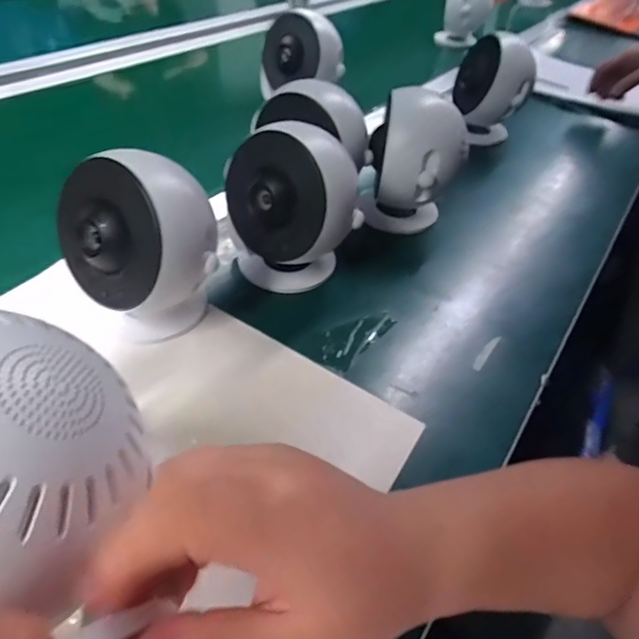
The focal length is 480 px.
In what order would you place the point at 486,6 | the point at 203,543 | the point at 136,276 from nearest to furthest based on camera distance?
the point at 203,543
the point at 136,276
the point at 486,6

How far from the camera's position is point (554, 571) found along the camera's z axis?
240 millimetres

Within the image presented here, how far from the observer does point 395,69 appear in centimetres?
112.4

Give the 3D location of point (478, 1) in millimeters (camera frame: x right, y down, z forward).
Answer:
(311, -623, 929)

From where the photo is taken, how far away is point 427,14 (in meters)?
1.003

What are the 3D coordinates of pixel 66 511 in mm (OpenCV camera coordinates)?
(-73, 55, 136)

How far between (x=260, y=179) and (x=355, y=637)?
32.1cm

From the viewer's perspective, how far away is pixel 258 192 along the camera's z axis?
0.385 metres

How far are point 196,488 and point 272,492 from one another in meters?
0.025

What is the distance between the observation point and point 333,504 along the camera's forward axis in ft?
0.491

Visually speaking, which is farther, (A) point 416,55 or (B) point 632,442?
(B) point 632,442

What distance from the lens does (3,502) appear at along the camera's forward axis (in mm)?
124

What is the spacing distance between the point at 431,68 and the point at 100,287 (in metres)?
0.976

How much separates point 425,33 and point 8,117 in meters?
0.826

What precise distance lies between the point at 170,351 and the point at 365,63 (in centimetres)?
106.9

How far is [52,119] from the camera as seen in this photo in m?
0.754

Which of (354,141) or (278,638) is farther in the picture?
(354,141)

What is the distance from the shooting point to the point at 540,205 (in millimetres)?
588

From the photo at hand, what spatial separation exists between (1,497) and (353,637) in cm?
10.9

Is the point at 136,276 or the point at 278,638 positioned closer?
the point at 278,638

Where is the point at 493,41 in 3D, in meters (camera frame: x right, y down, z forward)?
(0.225, -0.360, 0.614)

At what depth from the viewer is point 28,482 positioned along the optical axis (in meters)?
0.129

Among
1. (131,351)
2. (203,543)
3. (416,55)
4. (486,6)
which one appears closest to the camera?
(203,543)
